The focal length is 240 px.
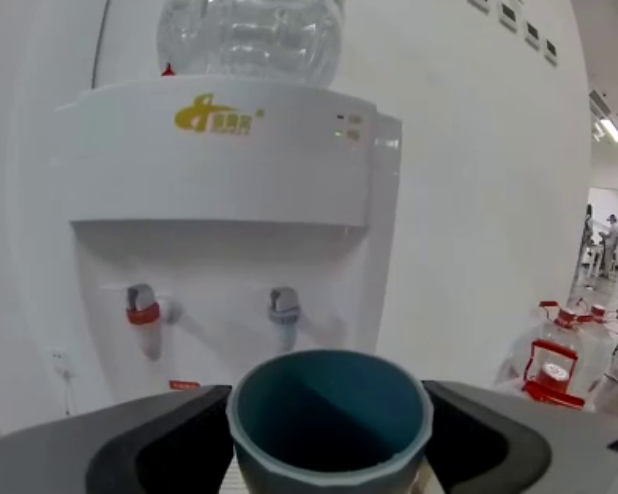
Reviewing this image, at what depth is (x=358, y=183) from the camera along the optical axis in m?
0.185

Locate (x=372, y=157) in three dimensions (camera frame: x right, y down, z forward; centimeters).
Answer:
(5.1, -7.4, 18.4)

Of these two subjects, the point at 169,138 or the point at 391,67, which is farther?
the point at 391,67

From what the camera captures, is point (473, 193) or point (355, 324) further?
point (473, 193)

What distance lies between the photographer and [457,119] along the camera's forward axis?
49.5 cm

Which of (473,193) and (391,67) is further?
(473,193)

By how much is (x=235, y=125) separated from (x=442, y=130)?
0.533 m

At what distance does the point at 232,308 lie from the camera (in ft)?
0.728

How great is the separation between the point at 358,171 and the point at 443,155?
1.501 ft

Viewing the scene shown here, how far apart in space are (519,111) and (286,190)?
83.5cm

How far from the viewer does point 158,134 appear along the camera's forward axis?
0.152m

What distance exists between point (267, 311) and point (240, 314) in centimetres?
2.7

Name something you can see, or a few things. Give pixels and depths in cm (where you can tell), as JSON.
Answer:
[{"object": "white water dispenser", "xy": [223, 201]}, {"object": "red tap", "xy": [148, 313], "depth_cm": 16.0}, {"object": "teal cup", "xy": [331, 458]}, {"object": "blue tap", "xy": [284, 310], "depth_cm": 17.5}]

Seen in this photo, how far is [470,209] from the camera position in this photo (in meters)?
0.544

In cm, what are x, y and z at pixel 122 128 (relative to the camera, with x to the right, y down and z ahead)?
(-14.0, -9.0, 14.6)

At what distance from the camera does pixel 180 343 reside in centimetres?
22.0

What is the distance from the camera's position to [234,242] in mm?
208

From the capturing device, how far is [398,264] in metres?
0.532
